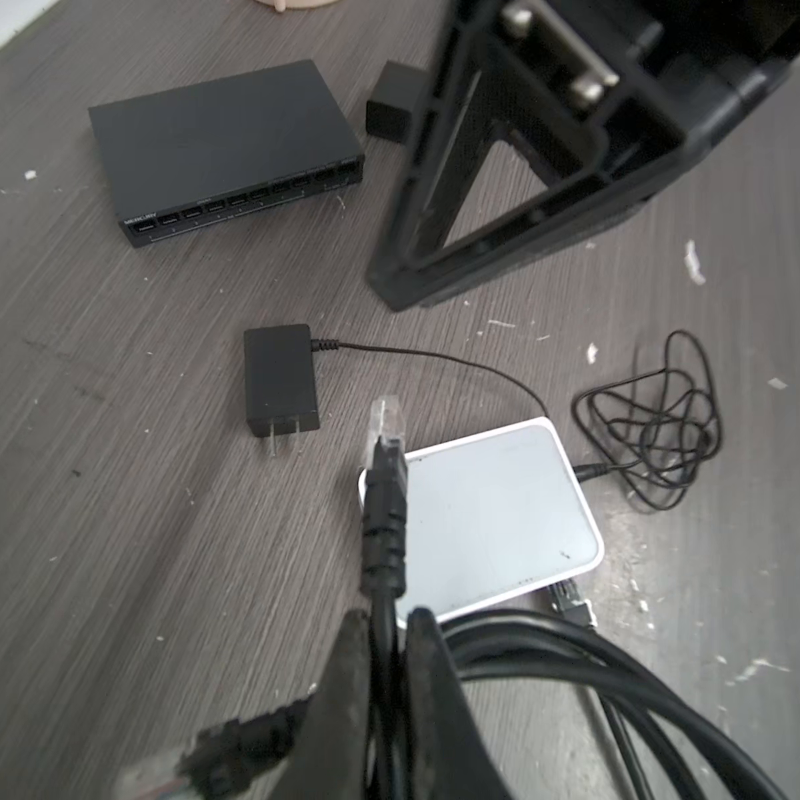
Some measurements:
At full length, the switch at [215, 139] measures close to 15.8 centimeters.
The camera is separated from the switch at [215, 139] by 29.6 centimeters.
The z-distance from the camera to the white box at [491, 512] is 21.0 centimeters.
